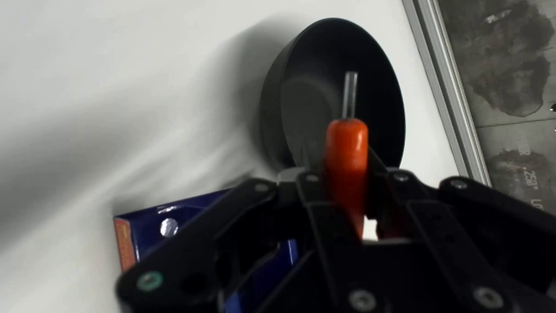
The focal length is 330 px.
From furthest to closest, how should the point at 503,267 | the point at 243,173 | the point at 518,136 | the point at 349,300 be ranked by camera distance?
the point at 518,136, the point at 243,173, the point at 503,267, the point at 349,300

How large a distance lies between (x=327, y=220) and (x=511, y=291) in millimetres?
46

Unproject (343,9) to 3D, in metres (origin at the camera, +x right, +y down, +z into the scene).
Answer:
(0.068, -0.153, 0.348)

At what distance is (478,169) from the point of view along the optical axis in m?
0.55

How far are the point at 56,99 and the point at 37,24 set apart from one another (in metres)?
0.04

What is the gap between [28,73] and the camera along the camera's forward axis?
0.17 metres

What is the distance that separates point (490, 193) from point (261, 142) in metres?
0.17

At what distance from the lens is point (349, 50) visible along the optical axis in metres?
0.29

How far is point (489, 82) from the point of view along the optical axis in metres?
0.52

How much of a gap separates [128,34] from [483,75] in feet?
1.72

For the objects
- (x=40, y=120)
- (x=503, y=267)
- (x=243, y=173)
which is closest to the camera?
(x=503, y=267)

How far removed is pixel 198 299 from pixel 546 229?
102 millimetres

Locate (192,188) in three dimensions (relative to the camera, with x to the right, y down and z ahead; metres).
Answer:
(-0.057, 0.021, 0.224)

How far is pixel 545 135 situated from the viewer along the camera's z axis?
0.51 meters

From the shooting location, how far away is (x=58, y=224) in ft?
0.57

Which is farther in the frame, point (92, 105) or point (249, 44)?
point (249, 44)

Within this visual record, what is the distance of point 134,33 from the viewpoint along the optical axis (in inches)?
8.20

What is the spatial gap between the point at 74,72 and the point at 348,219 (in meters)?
0.17

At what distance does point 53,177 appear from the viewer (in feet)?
0.58

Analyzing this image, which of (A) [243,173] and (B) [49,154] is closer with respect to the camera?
(B) [49,154]

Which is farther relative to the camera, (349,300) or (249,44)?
(249,44)

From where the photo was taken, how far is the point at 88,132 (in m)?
0.19

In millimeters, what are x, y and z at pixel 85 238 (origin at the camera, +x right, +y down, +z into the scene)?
(-103, 44, 182)
